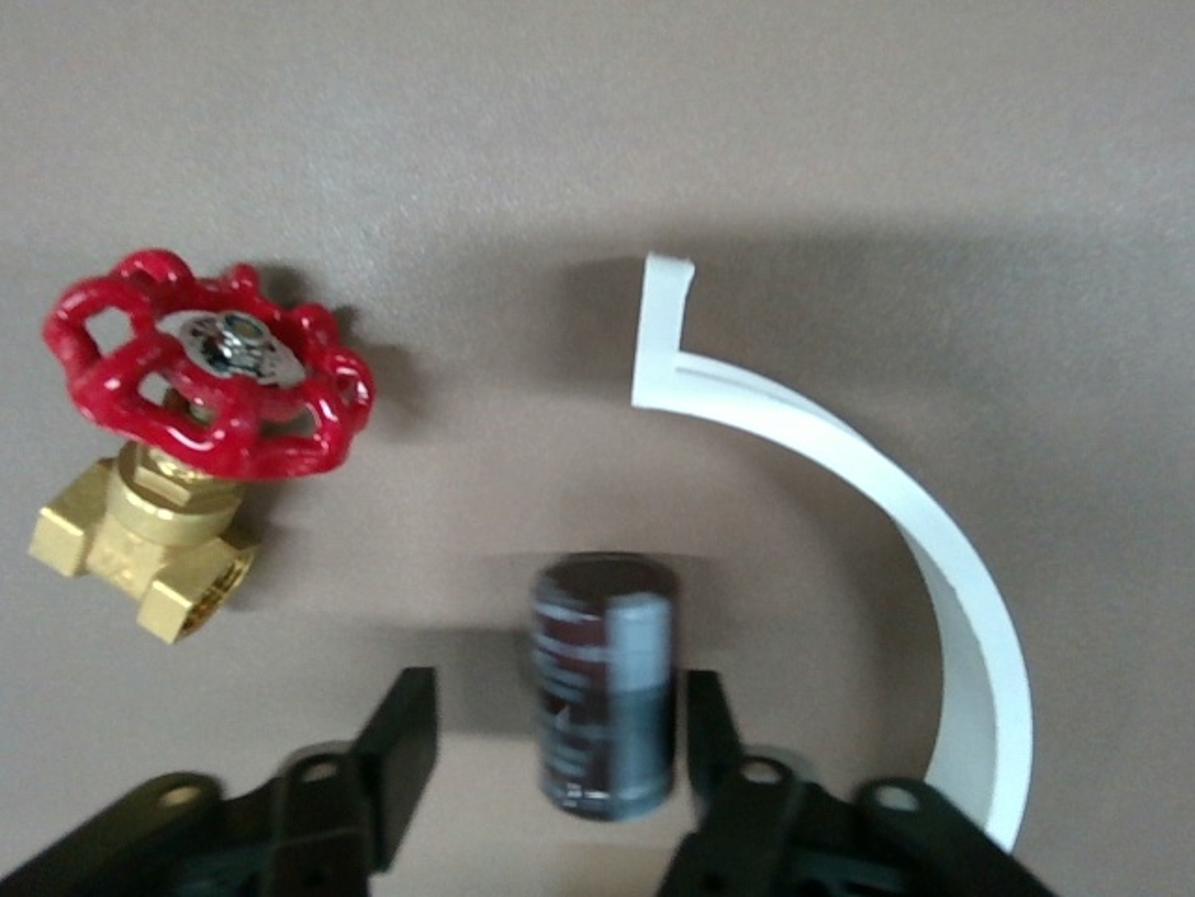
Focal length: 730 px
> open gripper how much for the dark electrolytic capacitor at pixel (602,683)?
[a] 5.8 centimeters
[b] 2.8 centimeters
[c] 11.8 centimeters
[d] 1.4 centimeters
[b]
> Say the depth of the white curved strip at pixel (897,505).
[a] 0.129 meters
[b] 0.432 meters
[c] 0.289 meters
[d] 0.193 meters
[a]
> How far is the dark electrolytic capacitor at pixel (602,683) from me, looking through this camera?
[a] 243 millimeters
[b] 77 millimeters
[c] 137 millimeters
[c]
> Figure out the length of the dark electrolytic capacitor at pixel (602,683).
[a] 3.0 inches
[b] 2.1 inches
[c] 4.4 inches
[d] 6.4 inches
[b]
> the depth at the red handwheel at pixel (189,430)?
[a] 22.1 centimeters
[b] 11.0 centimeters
[b]
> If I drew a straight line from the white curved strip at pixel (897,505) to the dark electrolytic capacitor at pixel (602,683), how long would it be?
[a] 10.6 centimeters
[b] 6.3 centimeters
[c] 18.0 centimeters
[b]
